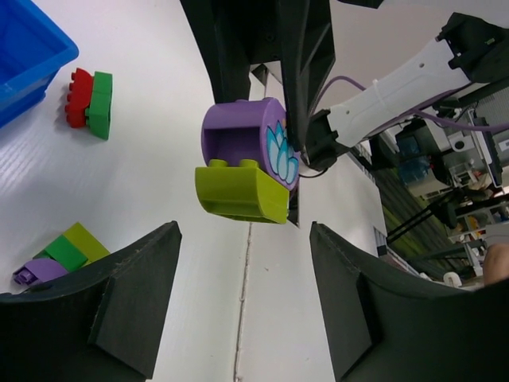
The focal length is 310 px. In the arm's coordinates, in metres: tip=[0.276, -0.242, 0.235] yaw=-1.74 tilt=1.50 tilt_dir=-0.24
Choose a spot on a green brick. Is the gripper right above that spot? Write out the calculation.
Green brick: at (82, 239)
Spot straight below the gripper: (243, 230)
Error right in the image ≈ -0.022 m
Error up in the image ≈ 0.058 m (measured in the arm's xy plane; from this camera angle, the point appears below the landing spot)
Image right, in the arm's axes = (cos(yaw), sin(yaw)) = (cos(-1.74), sin(-1.74)) = (-0.168, -0.986)
Image up, in the arm's axes = (-sin(yaw), cos(yaw)) = (0.986, -0.168)
Move = error right · image right + error up · image up = -0.022 · (-0.168, -0.986) + 0.058 · (0.986, -0.168) = (0.061, 0.012) m
New position = tip + move = (0.276, -0.242) + (0.061, 0.012) = (0.337, -0.230) m
Distance to move = √(0.061² + 0.012²) = 0.062 m
Lined up (within 0.02 m)? 0.062 ≥ 0.02, so no
